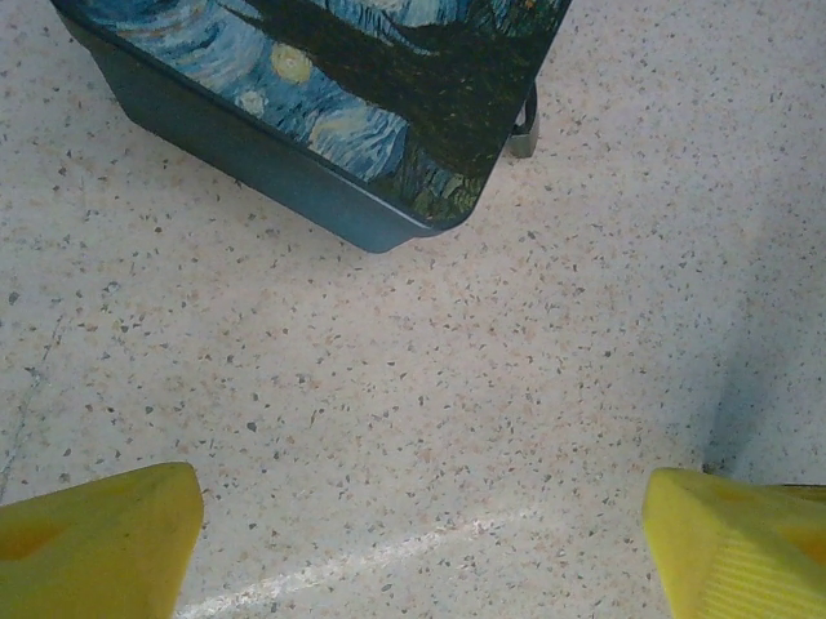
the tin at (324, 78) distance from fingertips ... 11cm.
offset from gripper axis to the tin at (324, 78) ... Left: 3cm and up: 7cm.
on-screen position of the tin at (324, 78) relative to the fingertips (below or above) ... Above.
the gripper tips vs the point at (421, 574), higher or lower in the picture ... Higher.
